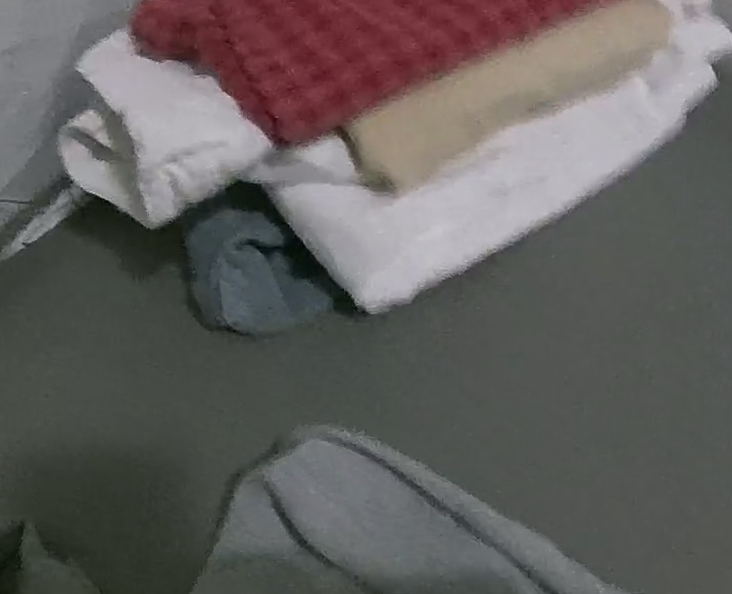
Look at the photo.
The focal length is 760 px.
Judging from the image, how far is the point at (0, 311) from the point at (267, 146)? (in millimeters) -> Roughly 272 mm
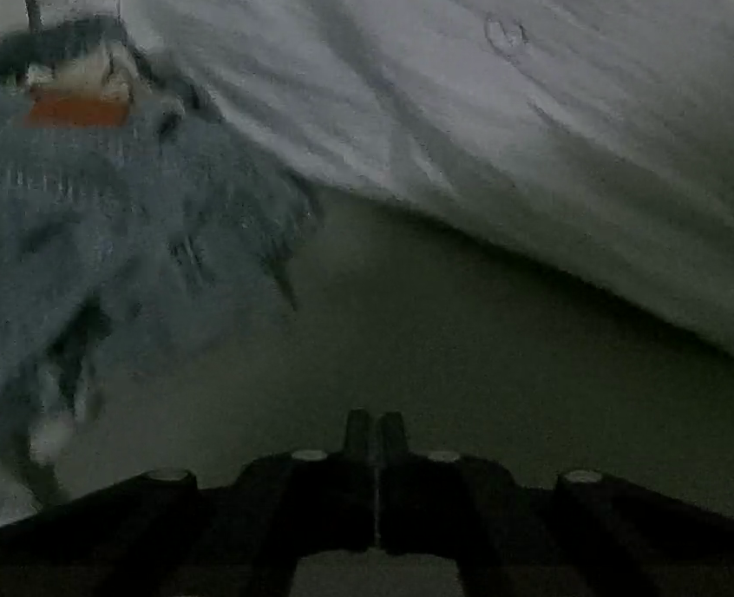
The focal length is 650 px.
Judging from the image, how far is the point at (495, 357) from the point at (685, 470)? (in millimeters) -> Roughly 146 mm
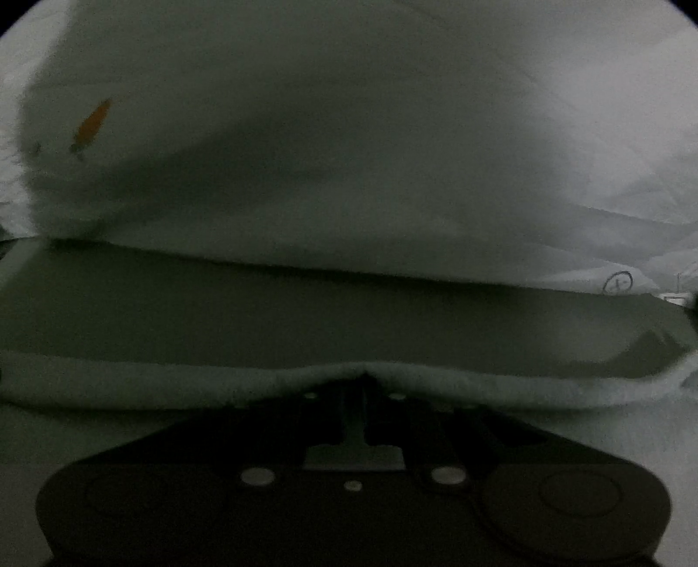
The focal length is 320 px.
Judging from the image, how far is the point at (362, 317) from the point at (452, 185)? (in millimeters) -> Roughly 96 mm
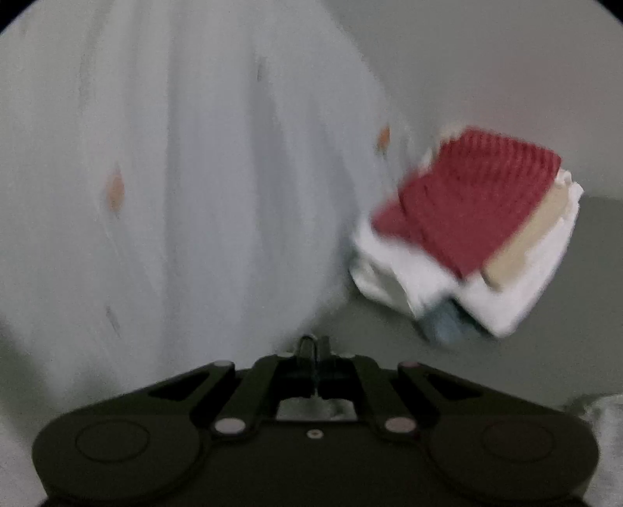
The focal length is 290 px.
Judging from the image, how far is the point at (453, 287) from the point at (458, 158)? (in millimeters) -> Roughly 213 mm
